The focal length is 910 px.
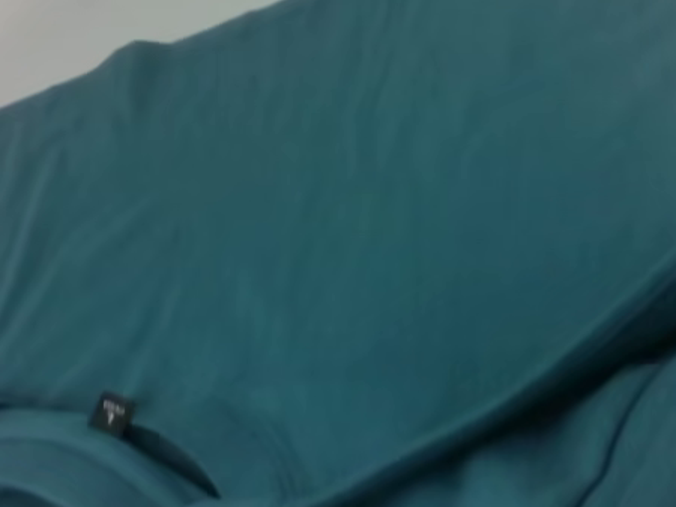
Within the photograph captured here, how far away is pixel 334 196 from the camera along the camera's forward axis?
1.366ft

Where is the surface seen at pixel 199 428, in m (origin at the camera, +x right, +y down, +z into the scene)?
(-0.053, 0.067, 0.353)

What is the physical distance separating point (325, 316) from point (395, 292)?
3.1 cm

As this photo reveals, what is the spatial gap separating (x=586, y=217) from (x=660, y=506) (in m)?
0.12

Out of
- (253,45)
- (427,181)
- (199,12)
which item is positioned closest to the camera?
(427,181)

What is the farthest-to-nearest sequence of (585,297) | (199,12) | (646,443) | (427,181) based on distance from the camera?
(199,12)
(427,181)
(585,297)
(646,443)

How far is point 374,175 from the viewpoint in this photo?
1.355 ft

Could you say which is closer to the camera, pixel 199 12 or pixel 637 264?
pixel 637 264

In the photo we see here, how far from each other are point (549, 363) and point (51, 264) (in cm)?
30.4

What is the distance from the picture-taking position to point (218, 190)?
470mm

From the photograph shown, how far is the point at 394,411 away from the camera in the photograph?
31.5cm

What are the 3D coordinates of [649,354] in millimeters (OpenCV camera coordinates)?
(98, 32, 285)

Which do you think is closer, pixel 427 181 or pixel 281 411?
pixel 281 411

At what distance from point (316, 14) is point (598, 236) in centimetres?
29.4

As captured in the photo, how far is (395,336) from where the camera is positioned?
339mm

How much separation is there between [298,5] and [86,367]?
280mm

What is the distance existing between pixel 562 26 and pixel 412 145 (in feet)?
0.30

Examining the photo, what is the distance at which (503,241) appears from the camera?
345 millimetres

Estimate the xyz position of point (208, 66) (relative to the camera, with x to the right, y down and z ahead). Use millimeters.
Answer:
(-82, -118, 579)

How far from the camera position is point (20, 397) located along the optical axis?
0.42 m

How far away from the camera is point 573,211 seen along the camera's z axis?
339mm

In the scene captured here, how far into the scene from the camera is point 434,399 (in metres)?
0.31

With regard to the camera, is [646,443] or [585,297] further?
[585,297]
